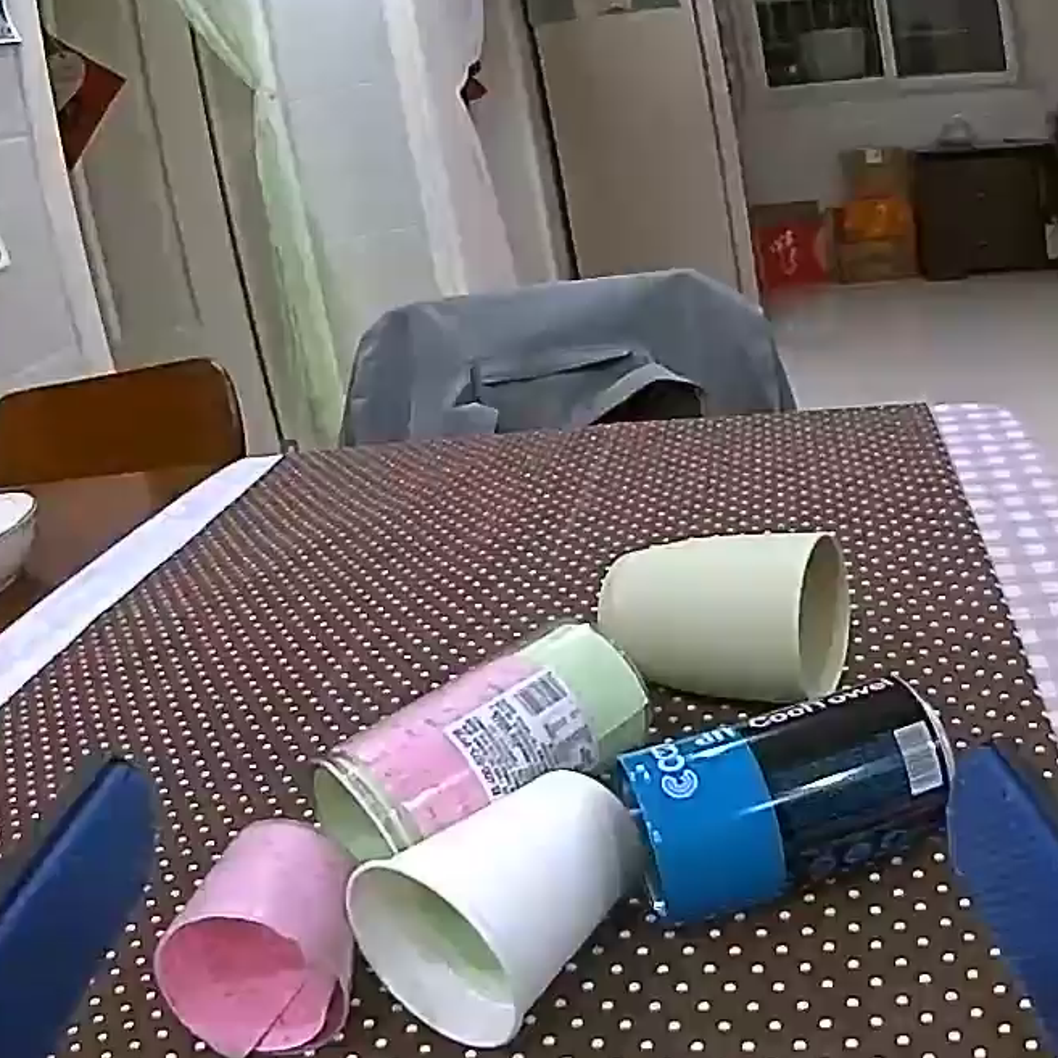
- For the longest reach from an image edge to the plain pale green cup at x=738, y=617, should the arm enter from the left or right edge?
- left
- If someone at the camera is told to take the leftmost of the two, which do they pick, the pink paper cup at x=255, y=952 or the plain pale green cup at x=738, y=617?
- the pink paper cup
